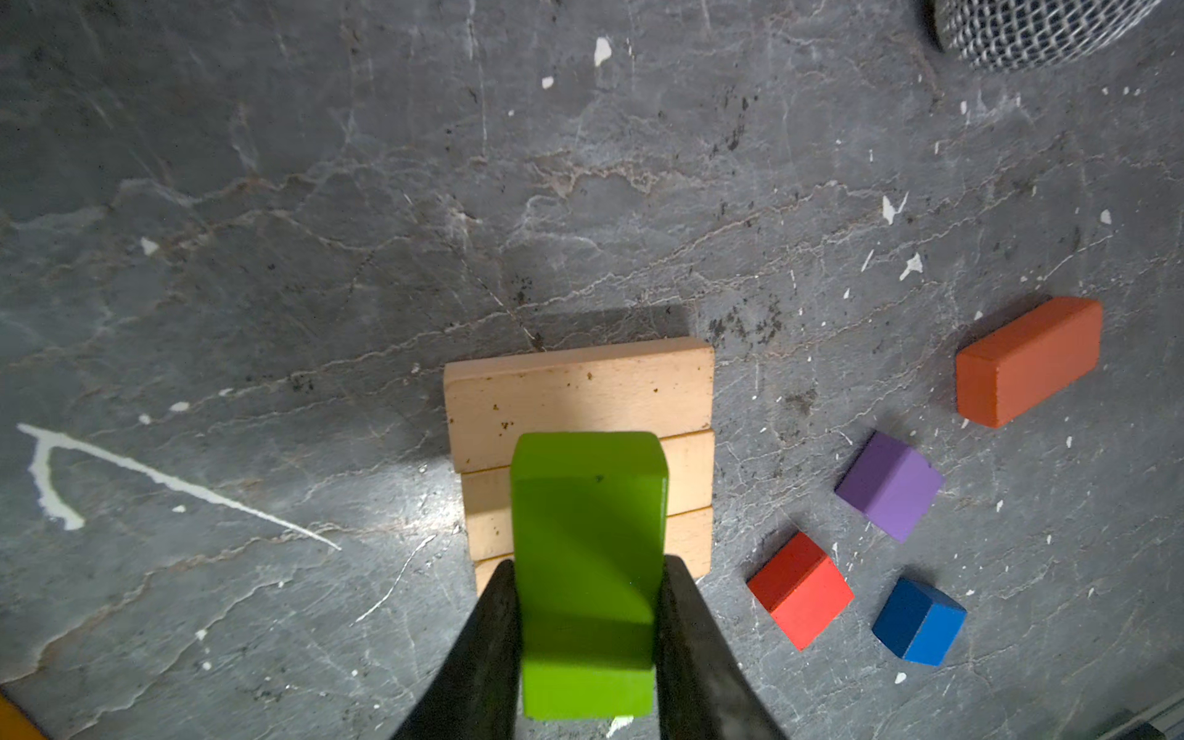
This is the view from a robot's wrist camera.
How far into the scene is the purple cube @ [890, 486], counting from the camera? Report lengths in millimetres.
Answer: Close to 155 millimetres.
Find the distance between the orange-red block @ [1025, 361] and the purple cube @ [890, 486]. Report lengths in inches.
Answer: Looks like 2.9 inches.
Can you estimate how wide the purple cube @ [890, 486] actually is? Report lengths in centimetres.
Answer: Roughly 3.3 centimetres.
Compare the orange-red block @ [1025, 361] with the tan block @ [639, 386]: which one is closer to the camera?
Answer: The tan block is nearer.
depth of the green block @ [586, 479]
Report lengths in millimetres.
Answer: 76 millimetres, roughly.
